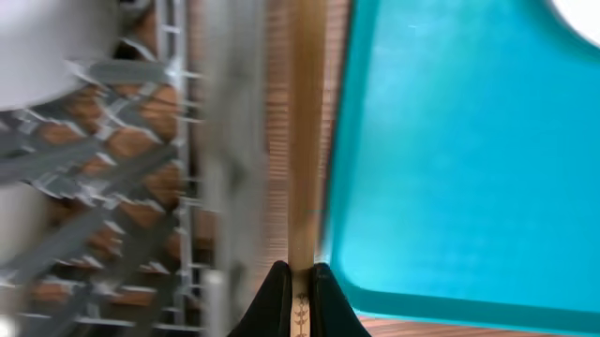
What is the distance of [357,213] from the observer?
238 millimetres

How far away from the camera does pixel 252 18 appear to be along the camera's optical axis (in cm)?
18.8

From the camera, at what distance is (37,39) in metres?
0.122

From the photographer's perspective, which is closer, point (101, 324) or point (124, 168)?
point (124, 168)

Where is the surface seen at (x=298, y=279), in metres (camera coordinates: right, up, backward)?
(-0.001, -0.033, -0.092)

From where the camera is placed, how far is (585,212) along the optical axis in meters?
0.235

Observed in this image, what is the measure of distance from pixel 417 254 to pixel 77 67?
0.838ft

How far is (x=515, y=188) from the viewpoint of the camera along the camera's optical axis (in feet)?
0.754

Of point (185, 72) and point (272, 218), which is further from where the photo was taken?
point (272, 218)

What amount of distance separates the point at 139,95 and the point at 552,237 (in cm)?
33.1

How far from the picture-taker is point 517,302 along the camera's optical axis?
26.0cm

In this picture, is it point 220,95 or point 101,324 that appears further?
point 101,324

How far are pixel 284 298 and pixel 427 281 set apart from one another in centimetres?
22.1

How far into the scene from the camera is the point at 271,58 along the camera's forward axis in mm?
206

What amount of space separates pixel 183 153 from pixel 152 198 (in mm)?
49

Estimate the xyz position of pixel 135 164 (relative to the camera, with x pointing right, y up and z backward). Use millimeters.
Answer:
(-119, 4, -218)

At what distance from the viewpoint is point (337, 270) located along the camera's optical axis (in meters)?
0.251

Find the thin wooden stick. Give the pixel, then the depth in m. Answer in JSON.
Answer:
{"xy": [302, 131], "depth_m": 0.074}
